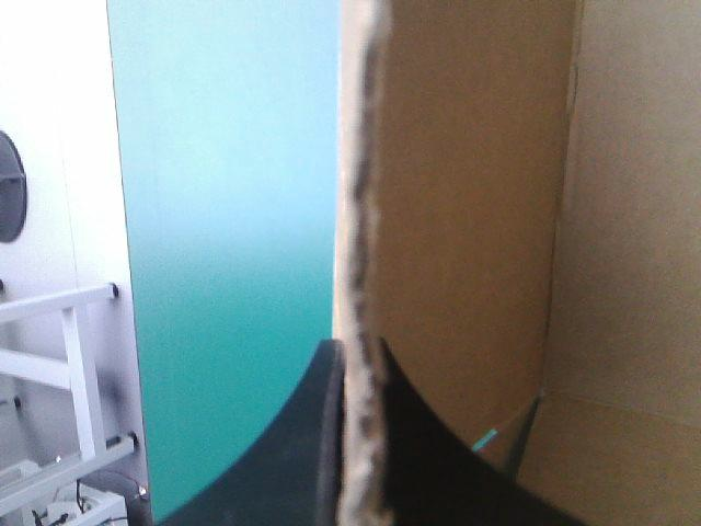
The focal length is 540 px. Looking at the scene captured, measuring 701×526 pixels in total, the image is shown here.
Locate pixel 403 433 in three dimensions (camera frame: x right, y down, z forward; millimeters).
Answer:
(8, 29, 79)

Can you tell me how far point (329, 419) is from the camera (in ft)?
0.277

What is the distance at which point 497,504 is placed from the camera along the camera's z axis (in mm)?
61

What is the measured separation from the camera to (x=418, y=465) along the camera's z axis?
71 mm

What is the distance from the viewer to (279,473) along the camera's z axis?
0.069 metres

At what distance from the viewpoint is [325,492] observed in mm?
65

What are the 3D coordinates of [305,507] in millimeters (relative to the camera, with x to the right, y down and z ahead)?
(-5, 30, 61)

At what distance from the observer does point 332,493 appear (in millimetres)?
66

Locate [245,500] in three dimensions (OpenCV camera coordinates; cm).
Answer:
(-1.2, 3.1, 6.3)

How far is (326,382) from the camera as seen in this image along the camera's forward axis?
9.5cm

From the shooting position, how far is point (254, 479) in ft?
0.223

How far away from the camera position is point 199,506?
62 millimetres
